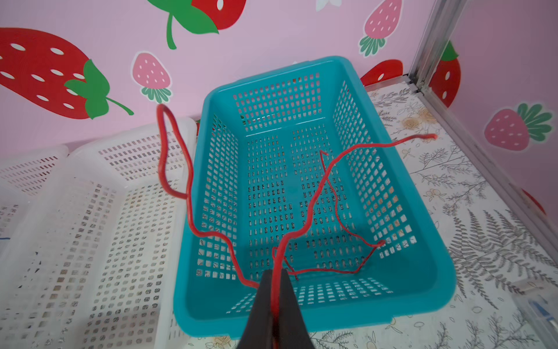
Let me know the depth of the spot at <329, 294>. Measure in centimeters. 20.6
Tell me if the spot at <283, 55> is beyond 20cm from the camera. yes
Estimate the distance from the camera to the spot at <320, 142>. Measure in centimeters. 38.3
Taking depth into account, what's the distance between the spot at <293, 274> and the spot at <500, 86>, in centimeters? 41.8
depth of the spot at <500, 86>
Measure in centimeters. 30.3
